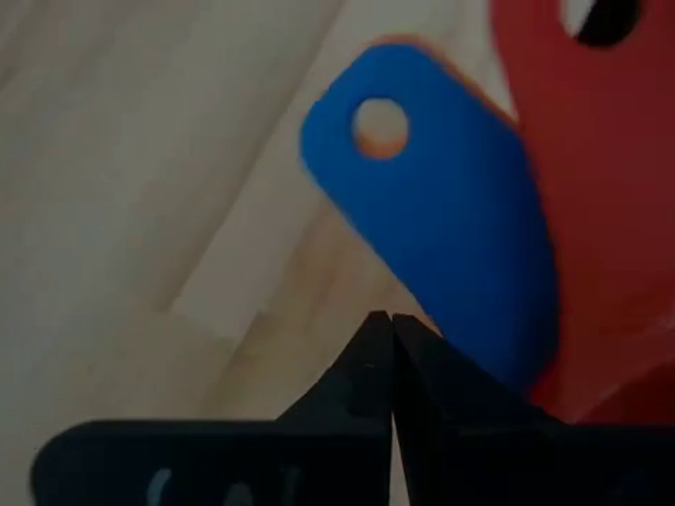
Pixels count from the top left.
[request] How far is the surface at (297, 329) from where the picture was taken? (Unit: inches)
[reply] around 6 inches
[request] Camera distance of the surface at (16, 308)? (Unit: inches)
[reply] around 5 inches
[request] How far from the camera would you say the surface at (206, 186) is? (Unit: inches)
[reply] around 5 inches
